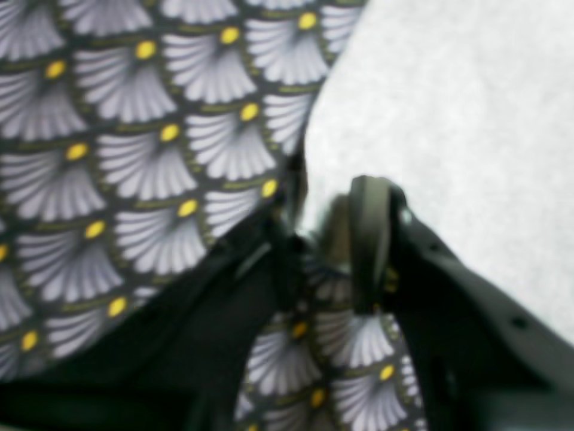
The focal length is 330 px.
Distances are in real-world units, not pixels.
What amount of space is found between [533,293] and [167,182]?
0.475 feet

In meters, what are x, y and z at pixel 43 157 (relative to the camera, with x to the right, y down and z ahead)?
(-0.074, -0.018, 0.110)

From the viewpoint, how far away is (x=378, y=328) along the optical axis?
4.54 inches

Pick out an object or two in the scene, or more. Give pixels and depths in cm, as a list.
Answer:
- T-shirt [511,149]: 11.9 cm
- patterned cloth [92,167]: 11.1 cm

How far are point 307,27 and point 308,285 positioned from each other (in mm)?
90

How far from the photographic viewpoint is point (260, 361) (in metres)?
0.114

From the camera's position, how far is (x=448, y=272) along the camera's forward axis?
6.9cm

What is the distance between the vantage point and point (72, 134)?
11.0cm

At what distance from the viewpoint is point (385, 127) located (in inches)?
4.58

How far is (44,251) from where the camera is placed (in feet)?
0.363

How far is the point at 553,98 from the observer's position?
0.119 meters

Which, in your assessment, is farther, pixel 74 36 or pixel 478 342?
pixel 74 36

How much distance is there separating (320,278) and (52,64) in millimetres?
108

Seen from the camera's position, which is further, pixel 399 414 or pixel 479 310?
pixel 399 414

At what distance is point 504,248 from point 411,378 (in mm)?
63

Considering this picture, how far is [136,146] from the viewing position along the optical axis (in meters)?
0.111

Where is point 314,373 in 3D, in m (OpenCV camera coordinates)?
(0.010, 0.056, 0.114)
